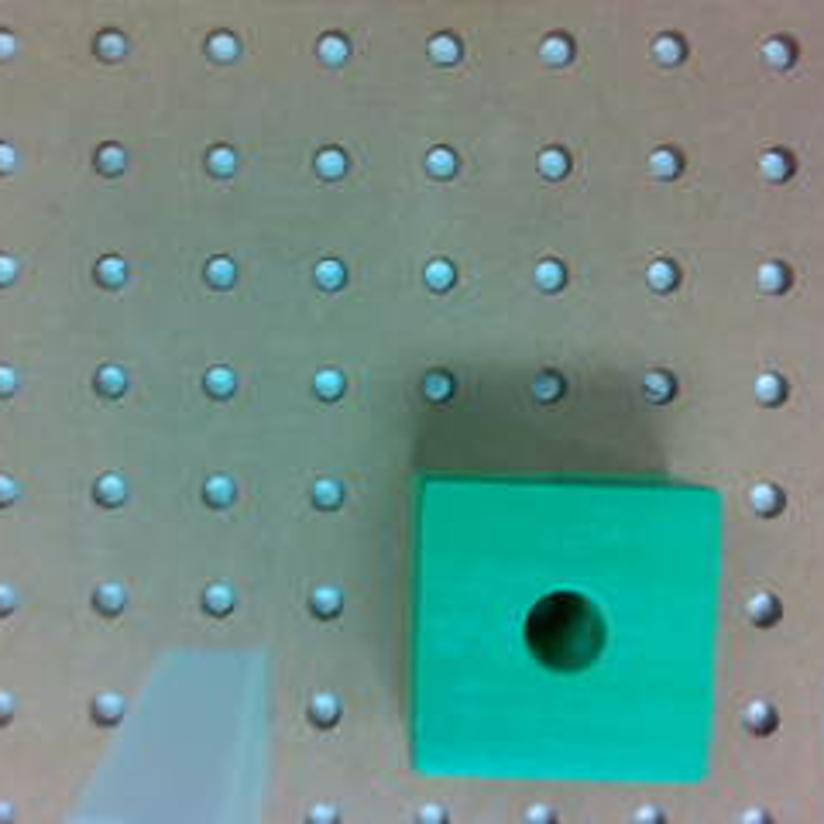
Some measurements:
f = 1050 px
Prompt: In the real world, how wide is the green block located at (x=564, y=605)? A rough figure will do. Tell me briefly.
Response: Maybe 60 millimetres.

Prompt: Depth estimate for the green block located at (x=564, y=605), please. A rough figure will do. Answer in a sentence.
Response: The green block located at (x=564, y=605) sits about 234 millimetres away.

